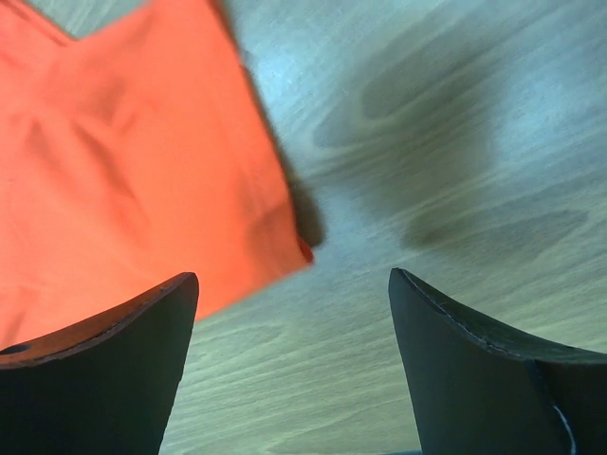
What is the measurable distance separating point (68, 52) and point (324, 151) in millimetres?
126

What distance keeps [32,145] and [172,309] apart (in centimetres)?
14.9

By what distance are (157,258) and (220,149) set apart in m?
0.081

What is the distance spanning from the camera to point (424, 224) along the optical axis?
158 mm

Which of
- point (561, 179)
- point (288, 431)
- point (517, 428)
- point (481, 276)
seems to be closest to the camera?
point (517, 428)

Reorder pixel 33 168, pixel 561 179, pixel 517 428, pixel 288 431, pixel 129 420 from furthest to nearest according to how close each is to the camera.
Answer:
1. pixel 288 431
2. pixel 33 168
3. pixel 561 179
4. pixel 129 420
5. pixel 517 428

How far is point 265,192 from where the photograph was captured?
0.173 metres

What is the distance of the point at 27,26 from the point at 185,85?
80mm

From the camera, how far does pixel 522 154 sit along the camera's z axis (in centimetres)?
13.6

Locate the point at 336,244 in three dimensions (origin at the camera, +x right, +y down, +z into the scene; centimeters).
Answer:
(1.4, 0.6, 17.5)

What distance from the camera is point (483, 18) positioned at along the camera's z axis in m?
0.120

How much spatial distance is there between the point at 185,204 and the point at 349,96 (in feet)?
0.319

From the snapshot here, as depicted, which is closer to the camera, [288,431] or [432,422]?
[432,422]

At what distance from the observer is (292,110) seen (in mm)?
152

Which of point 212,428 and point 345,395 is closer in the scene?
point 345,395

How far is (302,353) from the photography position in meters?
0.214

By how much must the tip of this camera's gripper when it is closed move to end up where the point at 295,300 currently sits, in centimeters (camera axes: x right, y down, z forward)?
(0.0, 1.8, 4.9)

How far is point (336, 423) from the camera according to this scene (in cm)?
23.5

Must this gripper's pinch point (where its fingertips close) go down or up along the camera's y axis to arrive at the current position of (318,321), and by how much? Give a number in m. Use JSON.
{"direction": "down", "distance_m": 0.030}

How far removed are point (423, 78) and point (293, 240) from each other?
0.290ft

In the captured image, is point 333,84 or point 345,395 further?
point 345,395

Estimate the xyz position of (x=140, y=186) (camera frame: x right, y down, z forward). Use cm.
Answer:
(-8.4, -2.3, 19.1)

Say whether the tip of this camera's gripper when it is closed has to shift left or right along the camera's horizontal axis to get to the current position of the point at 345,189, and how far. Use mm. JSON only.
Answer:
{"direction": "right", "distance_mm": 23}

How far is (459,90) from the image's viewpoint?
5.20 inches

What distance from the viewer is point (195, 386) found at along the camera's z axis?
258mm

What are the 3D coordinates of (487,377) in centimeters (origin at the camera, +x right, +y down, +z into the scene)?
(3.4, 2.8, 6.9)

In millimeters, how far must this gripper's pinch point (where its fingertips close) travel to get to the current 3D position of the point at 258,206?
44
